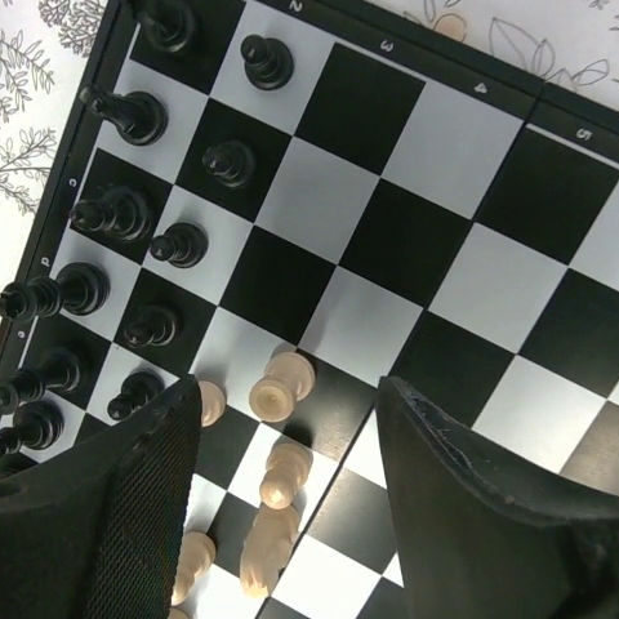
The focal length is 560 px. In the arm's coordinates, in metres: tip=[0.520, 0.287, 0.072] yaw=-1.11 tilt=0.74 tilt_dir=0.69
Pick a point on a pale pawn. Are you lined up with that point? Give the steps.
Pale pawn: at (289, 461)
Going straight down, the gripper lands at: (318, 348)
Gap right in the image ≈ -0.009 m
Gap up in the image ≈ -0.039 m
Image right, in the arm's axes = (cos(yaw), sin(yaw)) = (cos(-1.11), sin(-1.11)) = (0.445, -0.896)
Image up, in the arm's axes = (-sin(yaw), cos(yaw)) = (0.896, 0.445)
Move = gap right * image right + gap up * image up = -0.009 * (0.445, -0.896) + (-0.039) * (0.896, 0.445) = (-0.039, -0.009) m
New position = tip + move = (0.520, 0.287) + (-0.039, -0.009) = (0.481, 0.278) m
Distance to move = sqrt((-0.039)^2 + (-0.009)^2) = 0.040 m
Lined up (within 0.02 m)? 0.040 >= 0.02, so no
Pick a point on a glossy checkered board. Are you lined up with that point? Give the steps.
Glossy checkered board: at (449, 252)
Going straight down, the gripper lands at: (318, 348)
Gap right in the image ≈ 0.042 m
Gap up in the image ≈ 0.033 m
Image right, in the arm's axes = (cos(yaw), sin(yaw)) = (cos(-1.11), sin(-1.11)) = (0.445, -0.896)
Image up, in the arm's axes = (-sin(yaw), cos(yaw)) = (0.896, 0.445)
Move = gap right * image right + gap up * image up = 0.042 * (0.445, -0.896) + 0.033 * (0.896, 0.445) = (0.048, -0.023) m
New position = tip + move = (0.520, 0.287) + (0.048, -0.023) = (0.568, 0.264) m
Distance to move = sqrt(0.048^2 + (-0.023)^2) = 0.053 m
Lined up (within 0.02 m)? 0.053 >= 0.02, so no
